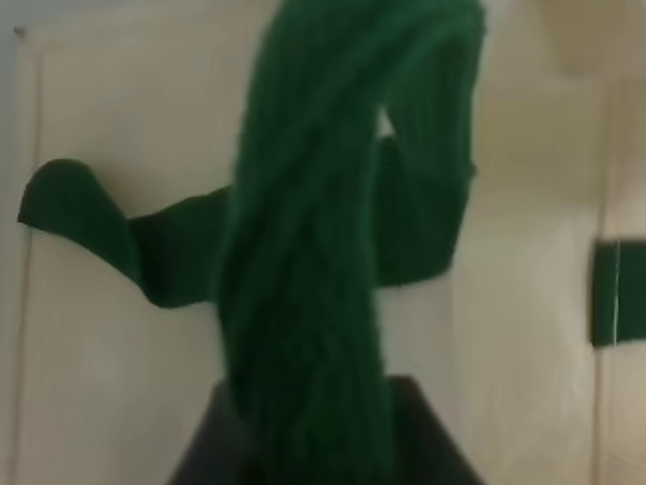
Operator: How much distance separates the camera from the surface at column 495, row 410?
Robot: 46.2 centimeters
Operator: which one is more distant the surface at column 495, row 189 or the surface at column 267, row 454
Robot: the surface at column 495, row 189
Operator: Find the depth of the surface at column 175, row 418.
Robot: 45.6 centimeters
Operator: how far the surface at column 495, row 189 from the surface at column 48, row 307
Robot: 18.1 centimeters
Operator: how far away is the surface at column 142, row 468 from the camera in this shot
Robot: 45.4 centimeters
